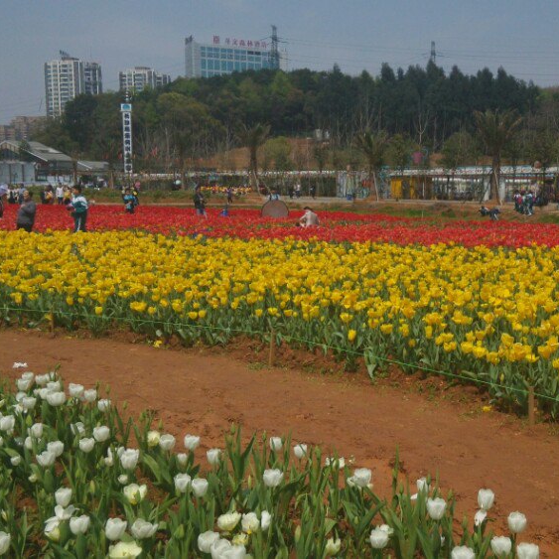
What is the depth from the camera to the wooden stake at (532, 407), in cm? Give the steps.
Edges: (531, 386), (532, 423)
Real span across the view ≈ 27.8 cm
Span in the image = sqrt((532 - 531)^2 + (423 - 386)^2) = 37 px
Focal length ≈ 730 px
Distance = focal length * real span / span in the image = 730 * 27.8 / 37 = 548.5 cm
